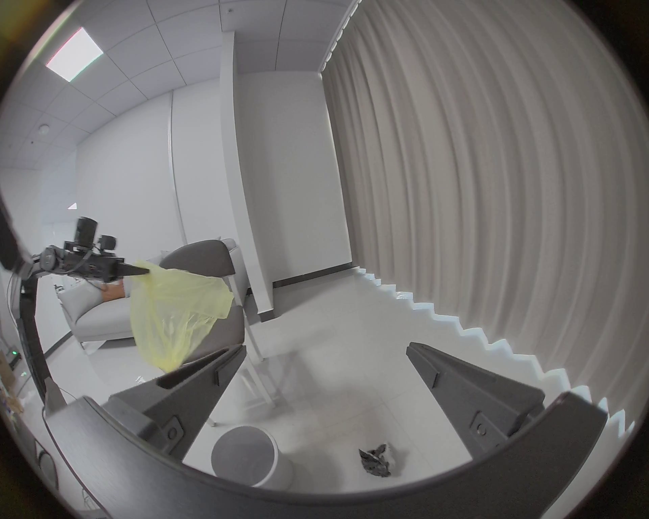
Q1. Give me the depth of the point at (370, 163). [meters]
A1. The point at (370, 163) sits about 1.436 meters away.

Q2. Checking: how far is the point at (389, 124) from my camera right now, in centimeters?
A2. Somewhere near 110.5 centimeters.

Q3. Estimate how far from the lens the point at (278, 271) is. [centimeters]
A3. Somewhere near 215.2 centimeters.

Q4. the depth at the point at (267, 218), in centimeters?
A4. Approximately 198.4 centimeters.

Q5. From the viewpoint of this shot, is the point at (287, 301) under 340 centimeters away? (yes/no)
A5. Yes

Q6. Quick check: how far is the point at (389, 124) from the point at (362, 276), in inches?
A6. Roughly 63.5 inches in a straight line.

